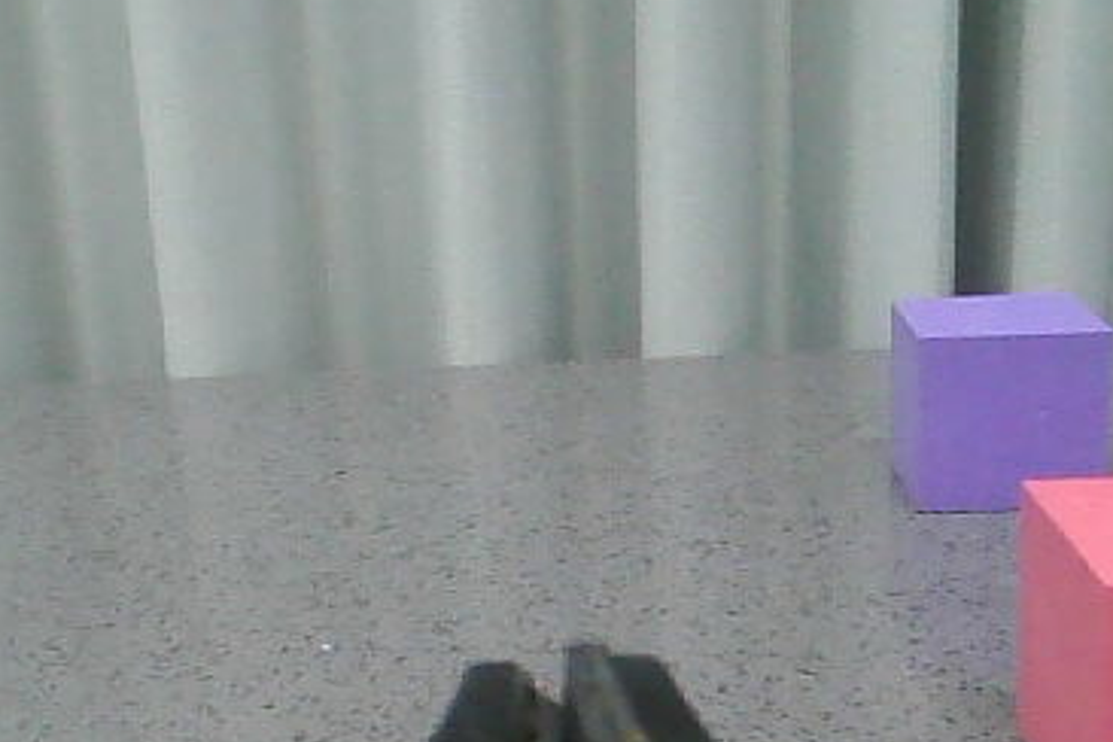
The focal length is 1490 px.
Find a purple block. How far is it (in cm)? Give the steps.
Position in the image: (1002, 378)
Edges: (1002, 296), (1002, 509)
Span in pixels = 509 − 296 = 213 px
True span ≈ 7.3 cm
Depth = focal length × true span / span in pixels = 1490 × 7.3 / 213 = 51.1 cm
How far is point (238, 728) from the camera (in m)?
0.371
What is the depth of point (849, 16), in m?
0.686
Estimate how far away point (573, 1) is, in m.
0.702
